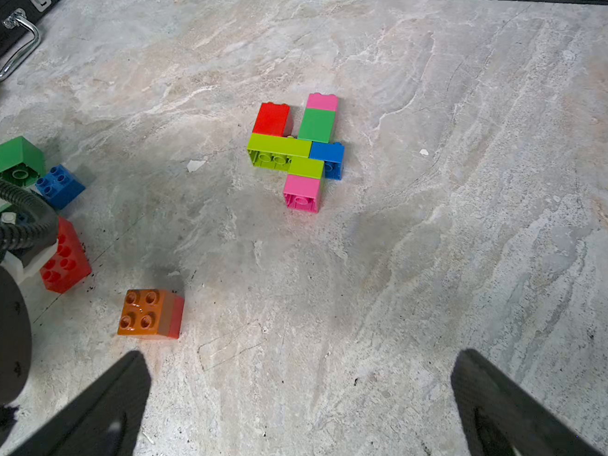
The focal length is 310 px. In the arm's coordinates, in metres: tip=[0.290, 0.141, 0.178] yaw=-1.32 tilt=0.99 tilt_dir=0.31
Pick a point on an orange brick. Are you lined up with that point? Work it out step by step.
Orange brick: pixel (148, 313)
Going straight down, the gripper lands at: (311, 379)
Offset right in the picture: about -0.123 m
Offset up in the picture: about 0.038 m
Picture right, in the arm's axes = (cos(yaw), sin(yaw)) = (cos(-1.32), sin(-1.32)) = (0.248, -0.969)
Picture up, in the arm's axes = (-sin(yaw), cos(yaw)) = (0.969, 0.248)
Move = offset right * picture right + offset up * picture up = -0.123 * (0.248, -0.969) + 0.038 * (0.969, 0.248) = (0.006, 0.129) m
New position = tip + move = (0.290, 0.141) + (0.006, 0.129) = (0.296, 0.270) m
Distance to move = sqrt(0.006^2 + 0.129^2) = 0.129 m
Lined up (within 0.02 m)? 0.129 >= 0.02, so no
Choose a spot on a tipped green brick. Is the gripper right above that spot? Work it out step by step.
Tipped green brick: pixel (19, 160)
Going straight down, the gripper lands at: (311, 379)
Offset right in the picture: about -0.313 m
Offset up in the picture: about 0.188 m
Picture right, in the arm's axes = (cos(yaw), sin(yaw)) = (cos(-1.32), sin(-1.32)) = (0.248, -0.969)
Picture up, in the arm's axes = (-sin(yaw), cos(yaw)) = (0.969, 0.248)
Move = offset right * picture right + offset up * picture up = -0.313 * (0.248, -0.969) + 0.188 * (0.969, 0.248) = (0.105, 0.350) m
New position = tip + move = (0.290, 0.141) + (0.105, 0.350) = (0.395, 0.491) m
Distance to move = sqrt(0.105^2 + 0.350^2) = 0.365 m
Lined up (within 0.02 m)? 0.365 >= 0.02, so no
